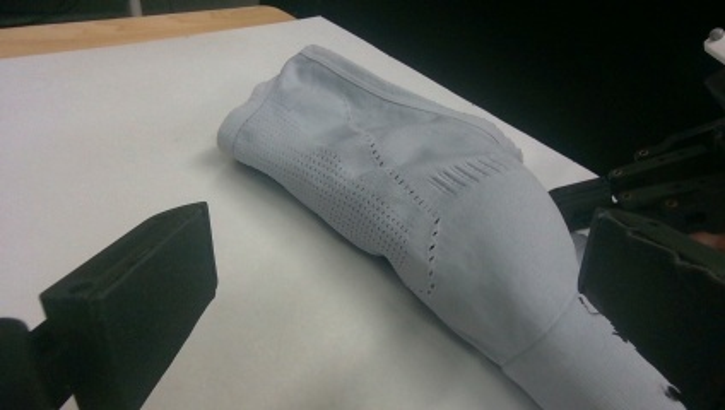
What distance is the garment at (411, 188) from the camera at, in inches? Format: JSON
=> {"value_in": 8.0}
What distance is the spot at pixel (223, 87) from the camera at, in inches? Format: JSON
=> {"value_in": 13.0}
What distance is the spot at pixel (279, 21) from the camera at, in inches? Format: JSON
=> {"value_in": 20.2}
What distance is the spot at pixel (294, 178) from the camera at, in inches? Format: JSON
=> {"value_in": 9.2}
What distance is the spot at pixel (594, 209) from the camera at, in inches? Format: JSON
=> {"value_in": 9.1}
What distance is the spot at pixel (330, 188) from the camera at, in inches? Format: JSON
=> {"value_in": 8.7}
